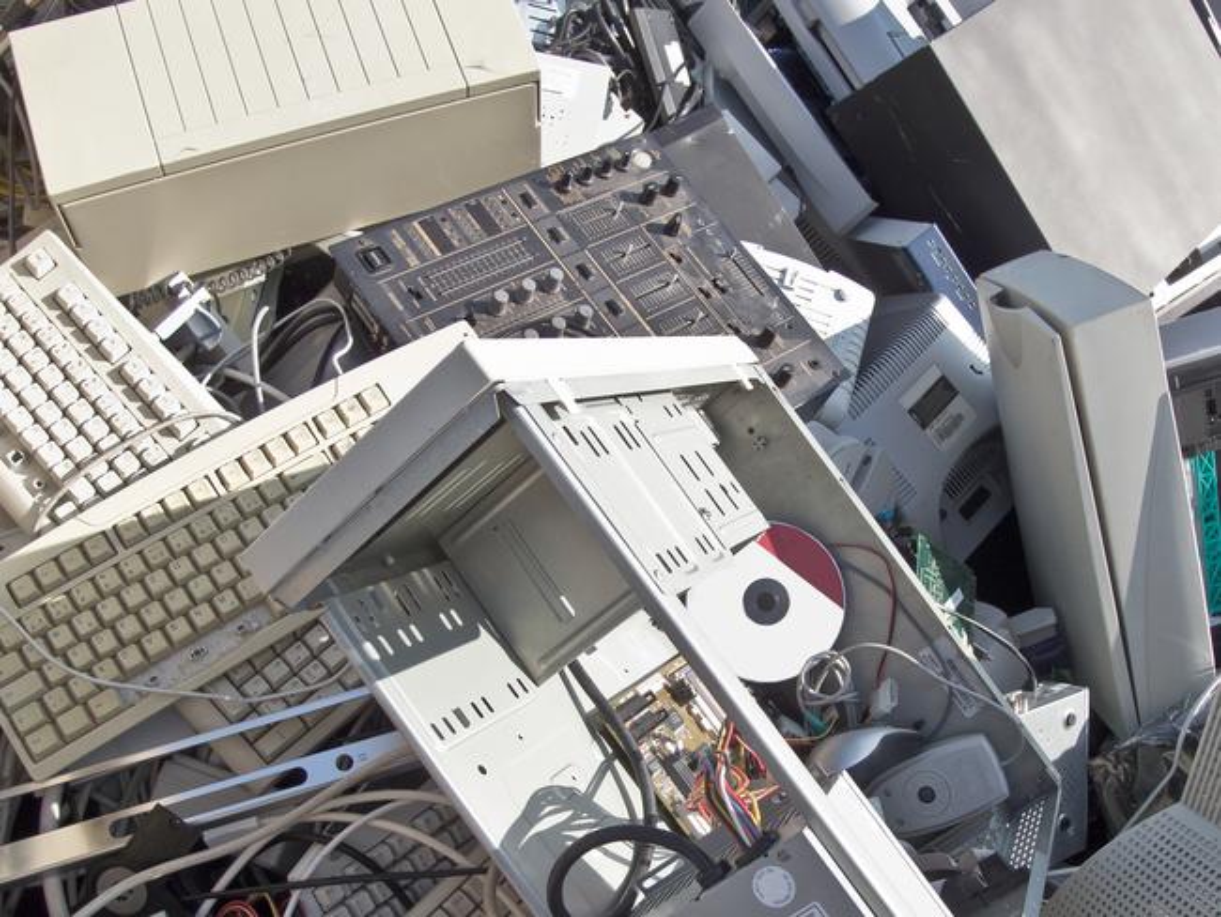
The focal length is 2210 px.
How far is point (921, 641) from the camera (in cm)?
162.3
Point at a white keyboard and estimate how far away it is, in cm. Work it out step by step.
Pixel: (275, 677)
Endpoints: (213, 745), (344, 654)
Apparent size = √((344 - 213)² + (745 - 654)²) = 160 px
Real size ≈ 12.0 cm
Depth = focal length × real size / apparent size = 2210 × 12.0 / 160 = 165.8 cm
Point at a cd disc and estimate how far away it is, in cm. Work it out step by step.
Pixel: (772, 604)
Endpoints: (724, 654), (825, 547)
Apparent size = √((825 - 724)² + (654 - 547)²) = 147 px
Real size ≈ 10.9 cm
Depth = focal length × real size / apparent size = 2210 × 10.9 / 147 = 163.9 cm
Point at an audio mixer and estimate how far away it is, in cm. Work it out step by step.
Pixel: (583, 267)
Endpoints: (342, 241), (838, 361)
Apparent size = √((838 - 342)² + (361 - 241)²) = 510 px
Real size ≈ 44.9 cm
Depth = focal length × real size / apparent size = 2210 × 44.9 / 510 = 194.6 cm
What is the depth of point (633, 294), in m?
1.937
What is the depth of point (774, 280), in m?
2.017
